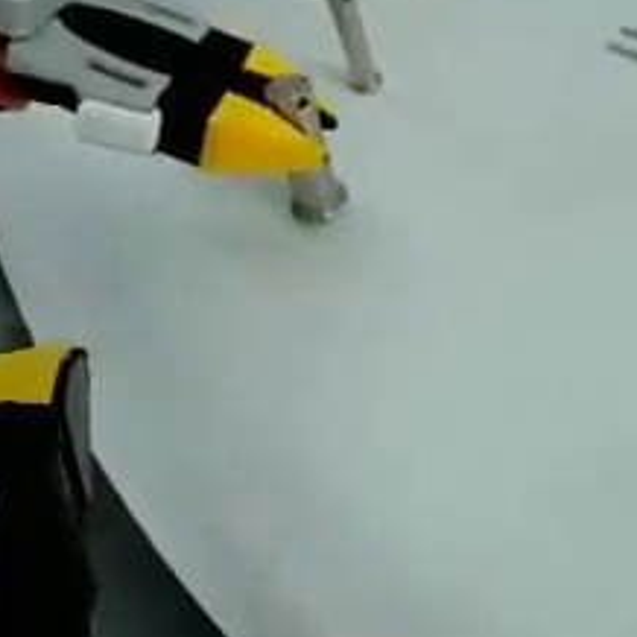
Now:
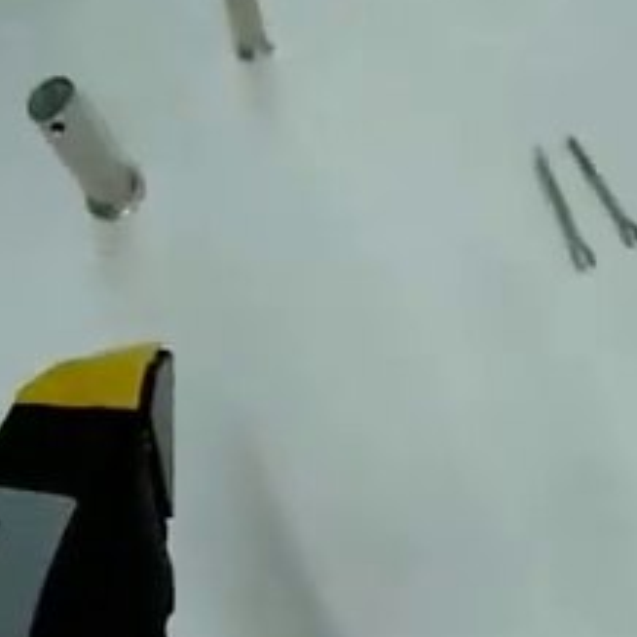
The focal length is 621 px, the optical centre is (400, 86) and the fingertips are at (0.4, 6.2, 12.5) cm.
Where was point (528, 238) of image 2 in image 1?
[636, 81]
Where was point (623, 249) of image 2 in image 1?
out of view
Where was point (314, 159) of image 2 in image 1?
[464, 115]
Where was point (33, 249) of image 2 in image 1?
[266, 277]
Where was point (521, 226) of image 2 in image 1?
[627, 78]
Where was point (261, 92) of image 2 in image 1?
[392, 103]
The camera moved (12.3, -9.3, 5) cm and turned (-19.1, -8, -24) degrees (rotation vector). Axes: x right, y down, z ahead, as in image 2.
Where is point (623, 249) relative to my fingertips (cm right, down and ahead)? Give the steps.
Same point in image 1: out of view, so can't triangulate
Estimated depth ≈ 21.6 cm
Right of the camera ≈ 8.4 cm
Down from the camera ≈ 6.1 cm
Offset = (right, down, depth) − fingertips = (8.4, 6.1, 21.6) − (0.4, 6.2, 12.5) = (8.0, -0.1, 9.1) cm
Would closing now pinch that exact spot? no
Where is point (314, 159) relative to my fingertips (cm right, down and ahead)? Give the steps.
Same point in image 1: (464, 115)
Lens distortion: small
With the camera's turn undone = (464, 115) rotated by (19.1, 8, 24) degrees = (581, -48)
Parallax in x = 581 − 314 = 267 px
Pixels from centre = 581 − 400 = 181 px
Depth = (focal length × move right − pixels from centre × move ahead) ÷ parallax = (621 × 12.3 − 181 × 5) ÷ 267 = (7638.3 − 905) ÷ 267 = 6733.3 ÷ 267 = 25.2 cm
Right of the camera = (x − centre x) × depth ÷ focal length = (314 − 400) × 25.2 ÷ 621 = -3.5 cm
Down from the camera = (y − centre y) × depth ÷ focal length = (159 − 86) × 25.2 ÷ 621 = 3.0 cm
Offset = (right, down, depth) − fingertips = (-3.5, 3.0, 25.2) − (0.4, 6.2, 12.5) = (-3.9, -3.2, 12.7) cm
Would closing now pinch that exact spot? no
